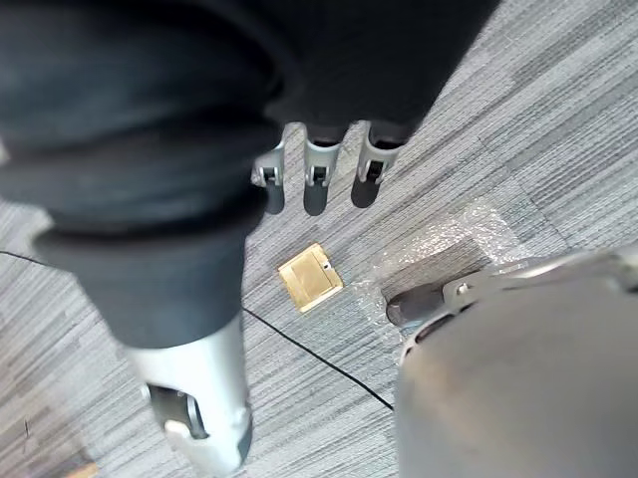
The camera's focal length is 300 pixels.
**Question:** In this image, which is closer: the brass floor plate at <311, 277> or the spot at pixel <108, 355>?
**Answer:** brass floor plate at <311, 277>

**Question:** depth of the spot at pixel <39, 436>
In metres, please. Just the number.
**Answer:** 0.893

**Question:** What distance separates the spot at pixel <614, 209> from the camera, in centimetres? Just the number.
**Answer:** 49.8

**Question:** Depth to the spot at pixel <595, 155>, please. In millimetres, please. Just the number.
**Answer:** 509

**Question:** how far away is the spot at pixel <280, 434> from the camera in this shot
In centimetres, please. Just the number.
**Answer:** 65.7

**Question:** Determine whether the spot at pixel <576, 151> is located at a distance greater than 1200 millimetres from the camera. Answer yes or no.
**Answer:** no

